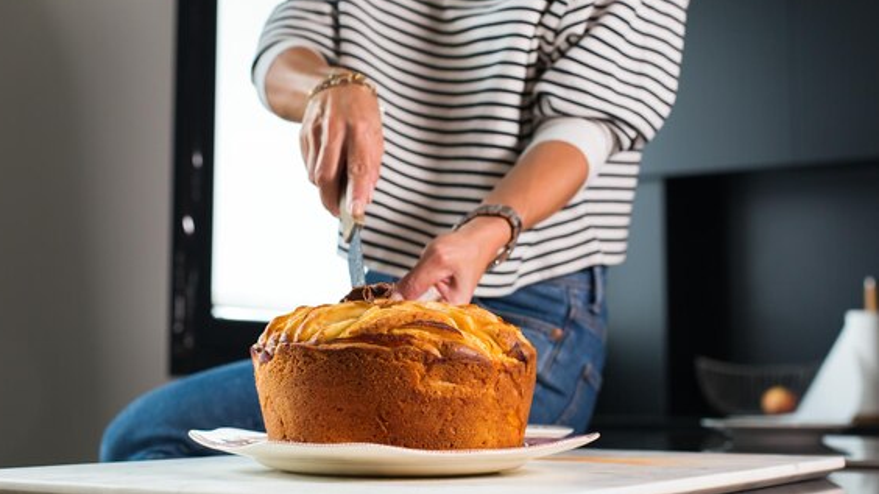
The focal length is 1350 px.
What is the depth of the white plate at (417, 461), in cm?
71.3
